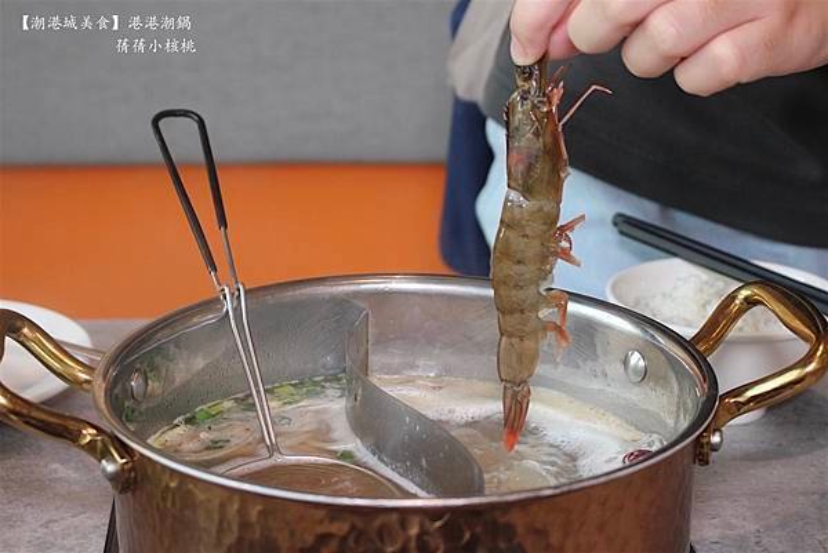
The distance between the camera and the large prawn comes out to 37.1 inches.
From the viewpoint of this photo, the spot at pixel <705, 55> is 38.2 inches away.
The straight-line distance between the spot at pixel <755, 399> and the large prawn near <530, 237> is 5.6 inches.
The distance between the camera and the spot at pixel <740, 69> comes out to 38.4 inches.
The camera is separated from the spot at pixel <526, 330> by 37.2 inches.
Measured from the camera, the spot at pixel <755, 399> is 34.5 inches away.
